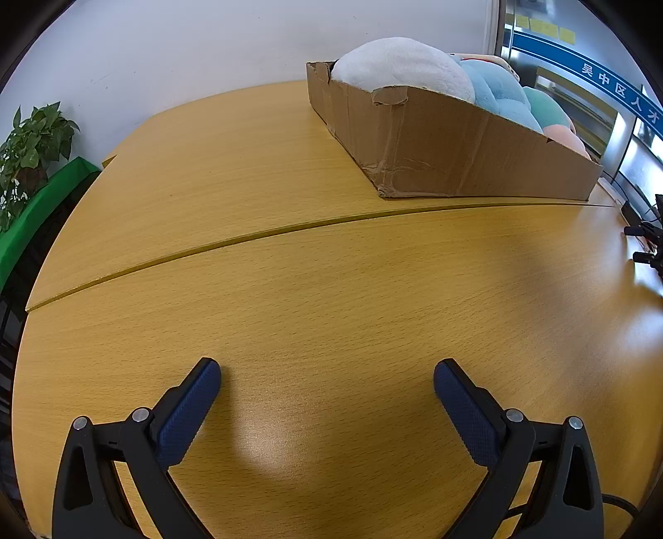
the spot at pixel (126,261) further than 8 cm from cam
Yes
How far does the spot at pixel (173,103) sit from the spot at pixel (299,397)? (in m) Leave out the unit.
0.954
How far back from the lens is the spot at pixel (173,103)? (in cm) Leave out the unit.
57.2
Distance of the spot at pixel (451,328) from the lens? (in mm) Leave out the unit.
130
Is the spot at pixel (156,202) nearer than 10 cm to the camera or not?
No
